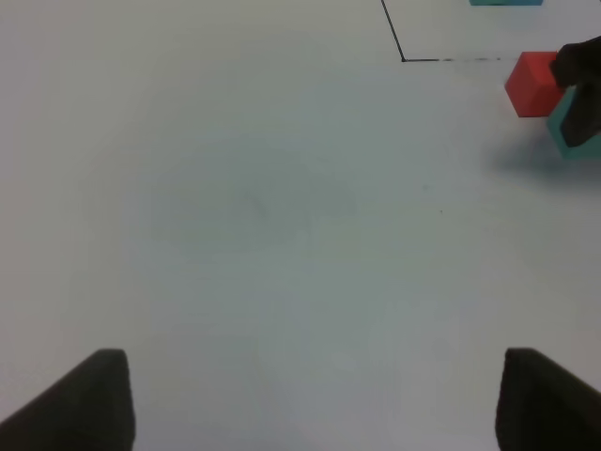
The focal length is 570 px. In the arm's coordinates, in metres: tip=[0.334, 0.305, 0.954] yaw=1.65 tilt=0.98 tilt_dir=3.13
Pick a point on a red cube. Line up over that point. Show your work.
Red cube: pixel (532, 85)
Spot straight below the gripper: below the picture
Error right in the picture ~ 0.218 m
Error up in the picture ~ 0.319 m
Picture right, in the arm's axes = (cos(yaw), sin(yaw)) = (cos(1.65), sin(1.65)) = (-0.079, 0.997)
Picture up, in the arm's axes = (-sin(yaw), cos(yaw)) = (-0.997, -0.079)
Move = error right * picture right + error up * picture up = 0.218 * (-0.079, 0.997) + 0.319 * (-0.997, -0.079) = (-0.335, 0.192) m
Goal = tip + move = (0.334, 0.305) + (-0.335, 0.192) = (-0.001, 0.497) m
Distance to move = sqrt((-0.335)**2 + 0.192**2) = 0.386 m
Already lined up (within 0.02 m)? 0.386 >= 0.02, so no
